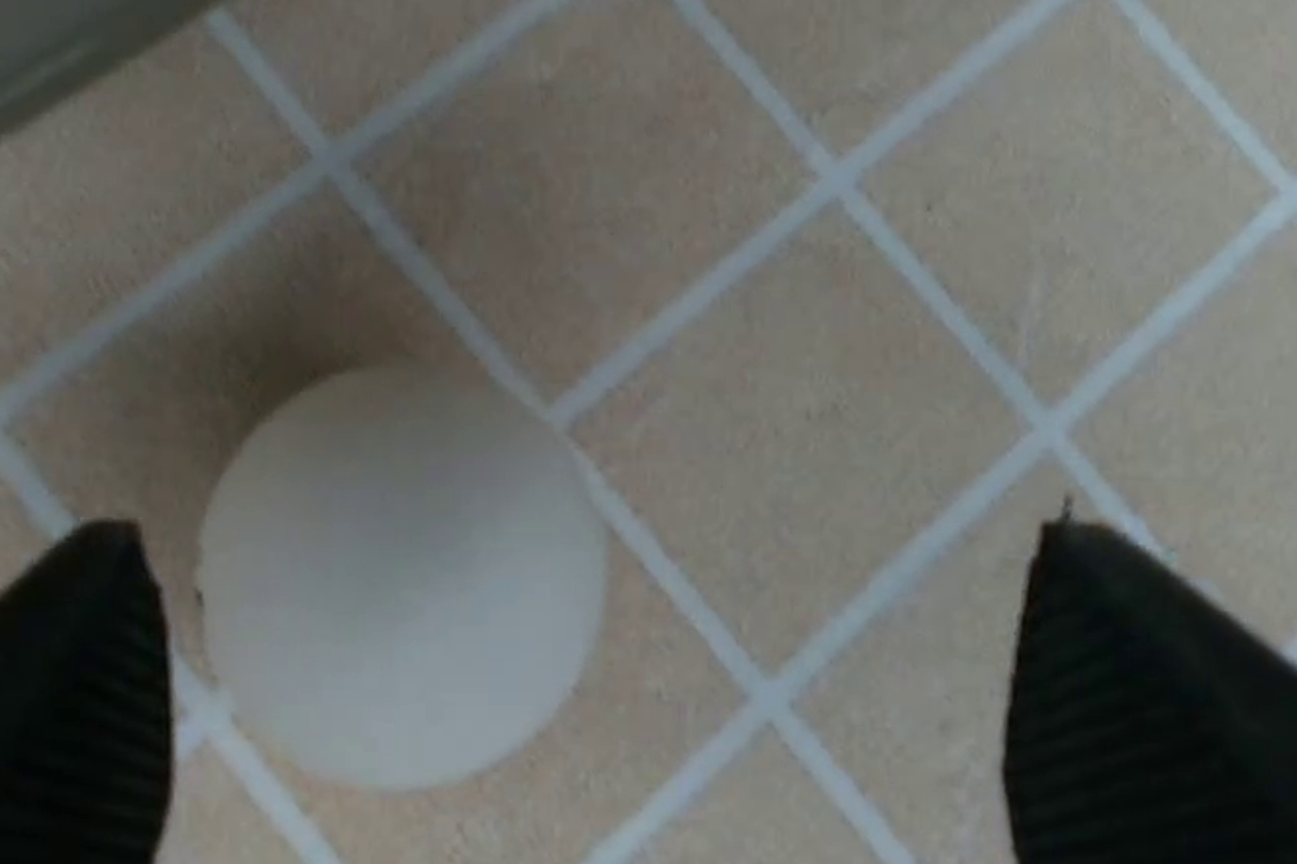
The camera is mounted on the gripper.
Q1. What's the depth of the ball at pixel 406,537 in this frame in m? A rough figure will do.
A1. 0.16 m

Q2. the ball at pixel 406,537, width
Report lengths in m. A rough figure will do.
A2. 0.04 m

